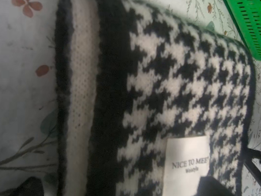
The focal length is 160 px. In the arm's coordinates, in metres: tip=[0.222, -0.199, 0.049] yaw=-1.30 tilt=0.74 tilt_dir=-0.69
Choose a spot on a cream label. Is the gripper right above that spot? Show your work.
Cream label: pixel (185, 168)
Going straight down, the gripper lands at: (118, 184)
Offset right in the image ≈ 0.053 m
Offset up in the image ≈ -0.003 m
Image right, in the arm's axes = (cos(yaw), sin(yaw)) = (cos(-1.30), sin(-1.30)) = (0.267, -0.964)
Image up, in the arm's axes = (-sin(yaw), cos(yaw)) = (0.964, 0.267)
Move = offset right × image right + offset up × image up = 0.053 × (0.267, -0.964) + (-0.003) × (0.964, 0.267) = (0.011, -0.052) m
Goal = tip + move = (0.222, -0.199) + (0.011, -0.052) = (0.233, -0.251) m
Distance to move = √(0.011² + (-0.052)²) = 0.053 m
Lined up (within 0.02 m)? 0.053 ≥ 0.02, so no
